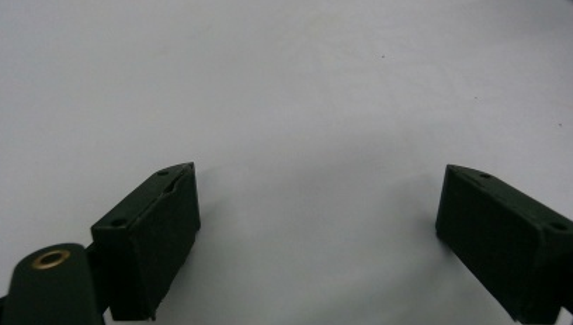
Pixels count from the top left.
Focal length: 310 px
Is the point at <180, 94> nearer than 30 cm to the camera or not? Yes.
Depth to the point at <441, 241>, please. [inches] Somewhere near 3.8 in.
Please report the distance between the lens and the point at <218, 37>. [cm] Maybe 15.5 cm.
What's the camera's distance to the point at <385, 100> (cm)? I'd estimate 13.7 cm.
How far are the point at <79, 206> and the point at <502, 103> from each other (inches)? Around 7.2 in.
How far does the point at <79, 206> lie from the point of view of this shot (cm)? Around 11.5 cm.
